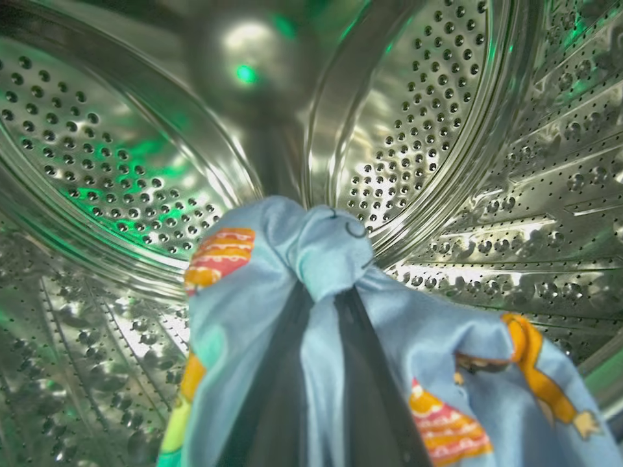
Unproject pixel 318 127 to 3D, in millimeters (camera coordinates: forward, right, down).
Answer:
(328, 8, -109)

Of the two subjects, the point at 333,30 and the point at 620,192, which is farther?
the point at 333,30

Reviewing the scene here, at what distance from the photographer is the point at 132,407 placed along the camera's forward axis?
0.261m

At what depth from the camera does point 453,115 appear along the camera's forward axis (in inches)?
13.47

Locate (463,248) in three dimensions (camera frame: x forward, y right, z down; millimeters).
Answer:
(337, 164, 16)

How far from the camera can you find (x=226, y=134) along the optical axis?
32.1 cm

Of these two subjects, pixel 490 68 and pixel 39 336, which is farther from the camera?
pixel 490 68

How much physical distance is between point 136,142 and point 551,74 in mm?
397

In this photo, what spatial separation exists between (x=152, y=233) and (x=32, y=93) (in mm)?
164

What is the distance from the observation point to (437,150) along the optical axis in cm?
36.2

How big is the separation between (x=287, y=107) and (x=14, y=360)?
0.295m

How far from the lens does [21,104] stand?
0.286 metres

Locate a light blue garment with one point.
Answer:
(438,349)

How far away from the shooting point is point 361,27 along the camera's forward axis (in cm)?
28.2

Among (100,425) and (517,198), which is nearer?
(100,425)

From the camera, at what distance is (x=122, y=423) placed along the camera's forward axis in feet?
0.810

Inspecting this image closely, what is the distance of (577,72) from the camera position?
244 millimetres

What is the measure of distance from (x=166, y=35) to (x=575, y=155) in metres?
0.356
